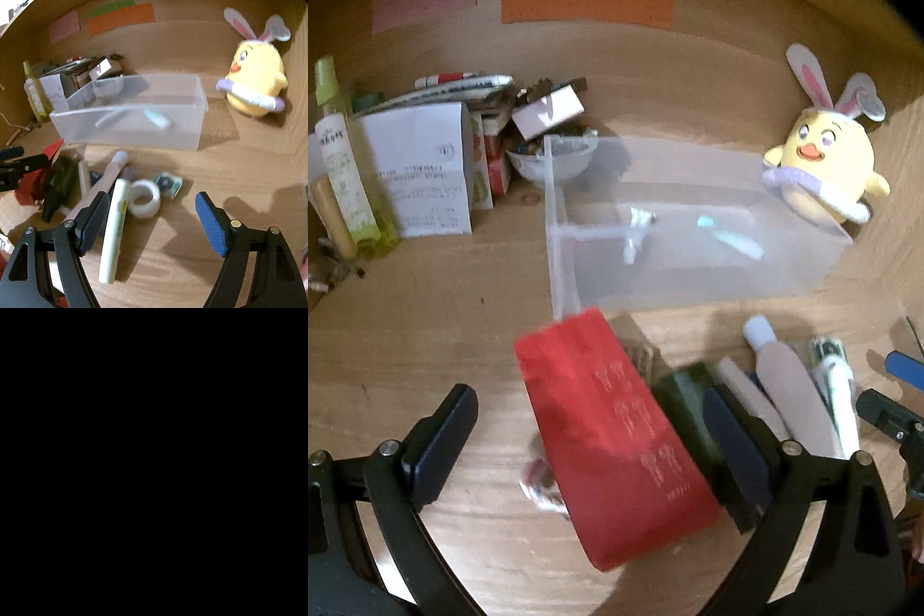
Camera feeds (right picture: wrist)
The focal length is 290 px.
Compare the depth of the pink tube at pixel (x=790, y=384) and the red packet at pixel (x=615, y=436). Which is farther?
It's the pink tube.
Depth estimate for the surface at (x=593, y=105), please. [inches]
Depth: 12.1 in.
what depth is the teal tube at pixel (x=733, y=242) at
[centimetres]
17.1 cm from the camera.
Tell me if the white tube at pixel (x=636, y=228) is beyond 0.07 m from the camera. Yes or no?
yes
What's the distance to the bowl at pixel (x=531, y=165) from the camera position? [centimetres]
Its depth is about 26.9 cm.
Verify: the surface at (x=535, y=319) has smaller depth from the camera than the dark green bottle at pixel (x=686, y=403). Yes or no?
no
